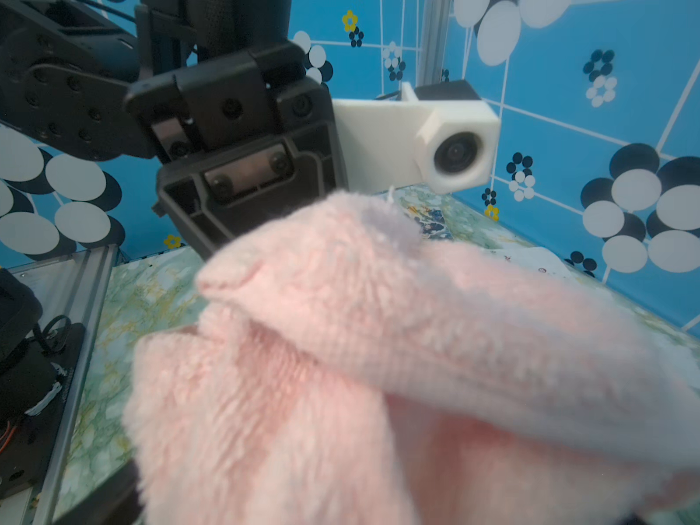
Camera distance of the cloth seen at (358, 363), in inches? Somewhere near 1.8 in.
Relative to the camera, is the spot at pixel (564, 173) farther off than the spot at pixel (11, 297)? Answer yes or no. yes
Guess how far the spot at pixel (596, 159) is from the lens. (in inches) I'd say 18.1 in.
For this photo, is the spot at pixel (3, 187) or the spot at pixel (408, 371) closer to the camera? Going with the spot at pixel (408, 371).
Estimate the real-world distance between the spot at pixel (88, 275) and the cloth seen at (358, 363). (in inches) It's about 26.1 in.
